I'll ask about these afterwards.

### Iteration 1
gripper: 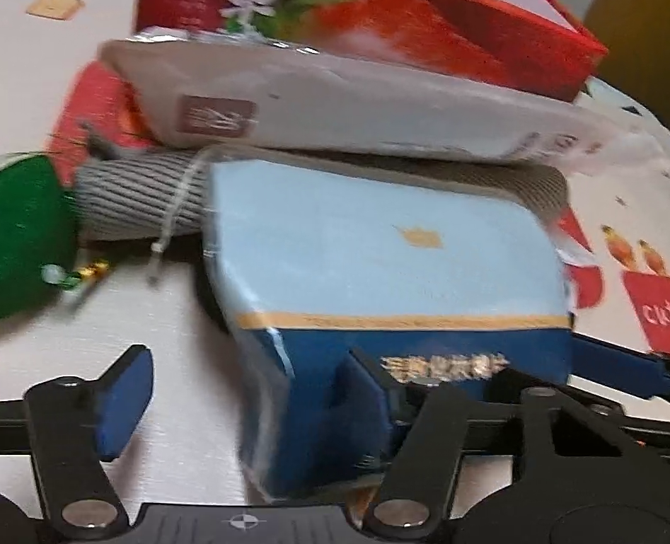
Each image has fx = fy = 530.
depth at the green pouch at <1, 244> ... 16.8 centimeters.

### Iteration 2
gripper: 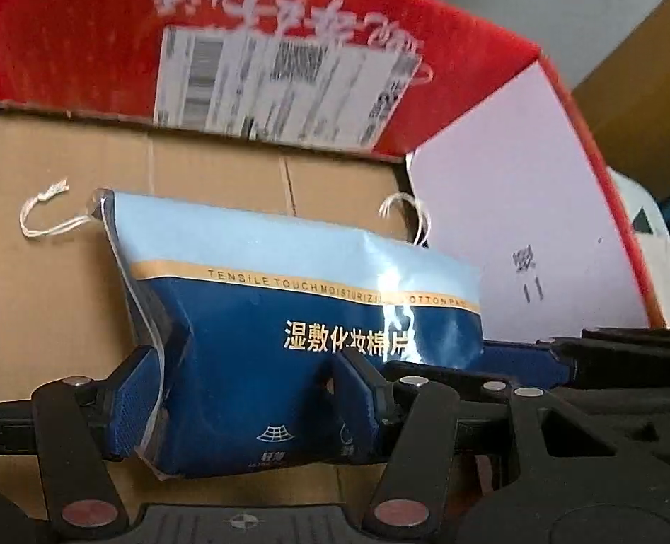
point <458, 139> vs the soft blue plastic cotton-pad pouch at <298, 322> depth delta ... 15.2 centimeters.
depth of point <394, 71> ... 25.8 centimeters.
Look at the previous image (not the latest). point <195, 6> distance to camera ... 24.1 centimeters.
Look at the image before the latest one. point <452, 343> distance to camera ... 19.0 centimeters.

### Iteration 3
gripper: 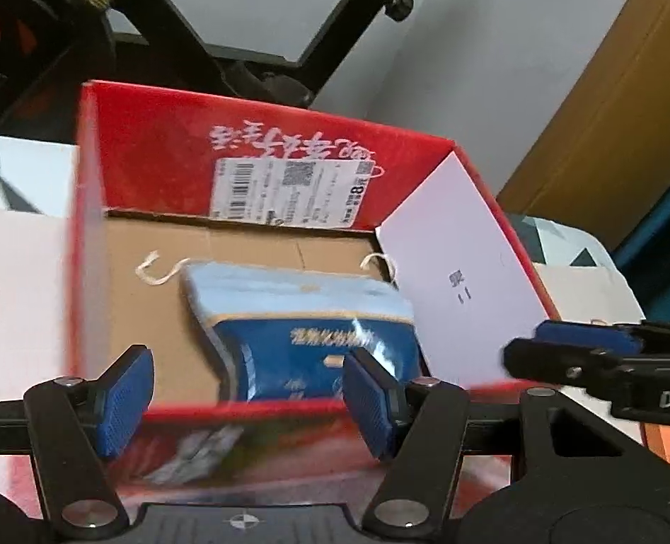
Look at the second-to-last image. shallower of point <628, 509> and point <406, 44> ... Point <628, 509>.
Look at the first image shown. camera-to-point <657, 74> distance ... 73.5 centimeters.
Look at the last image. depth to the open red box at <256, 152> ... 37.7 centimeters.
